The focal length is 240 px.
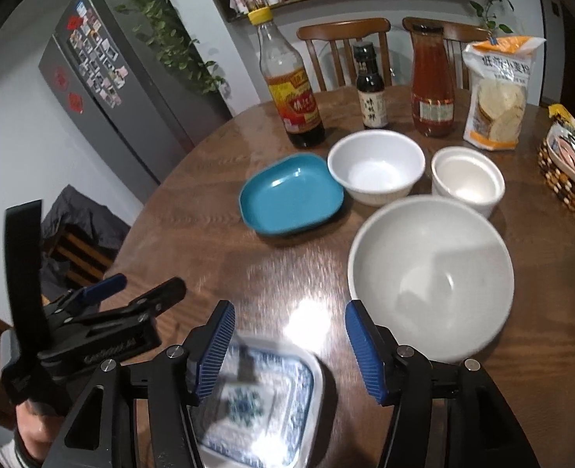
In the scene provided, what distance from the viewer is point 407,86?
43.4 centimetres

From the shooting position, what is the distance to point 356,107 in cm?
42.5

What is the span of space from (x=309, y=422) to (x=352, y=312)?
133mm

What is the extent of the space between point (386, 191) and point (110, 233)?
3.232 feet

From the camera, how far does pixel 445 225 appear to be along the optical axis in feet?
0.611

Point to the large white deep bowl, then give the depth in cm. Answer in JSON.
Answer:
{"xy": [430, 280], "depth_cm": 19.4}

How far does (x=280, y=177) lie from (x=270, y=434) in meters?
0.317

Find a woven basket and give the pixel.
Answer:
(566, 182)

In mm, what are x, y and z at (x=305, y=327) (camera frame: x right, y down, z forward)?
(17, 88, 214)

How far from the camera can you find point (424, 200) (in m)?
0.188

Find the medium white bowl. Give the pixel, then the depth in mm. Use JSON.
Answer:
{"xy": [377, 166], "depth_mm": 295}

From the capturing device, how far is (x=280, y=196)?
0.328 m

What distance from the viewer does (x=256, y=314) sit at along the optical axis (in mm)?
239

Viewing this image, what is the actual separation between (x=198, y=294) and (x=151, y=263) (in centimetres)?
13.4

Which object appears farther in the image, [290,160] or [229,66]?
[229,66]

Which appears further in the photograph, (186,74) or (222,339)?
(186,74)

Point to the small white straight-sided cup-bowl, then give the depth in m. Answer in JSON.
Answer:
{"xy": [467, 178], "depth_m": 0.209}

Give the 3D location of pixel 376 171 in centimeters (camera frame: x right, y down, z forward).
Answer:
(11.6, -8.3, 29.2)

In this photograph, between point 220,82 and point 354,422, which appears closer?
point 354,422

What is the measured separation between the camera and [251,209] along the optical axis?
0.321 metres

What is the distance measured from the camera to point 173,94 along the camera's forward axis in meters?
0.958

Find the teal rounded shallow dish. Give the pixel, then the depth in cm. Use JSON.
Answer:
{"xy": [290, 200], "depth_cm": 31.8}
